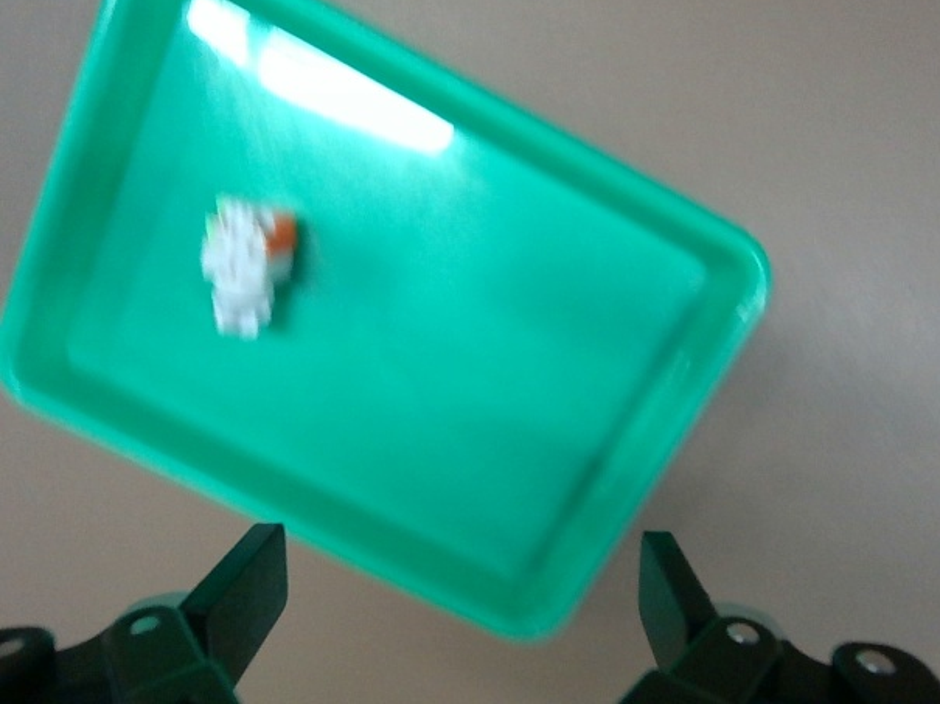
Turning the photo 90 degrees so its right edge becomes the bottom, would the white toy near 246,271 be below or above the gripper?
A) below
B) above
B
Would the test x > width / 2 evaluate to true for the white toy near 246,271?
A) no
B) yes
A
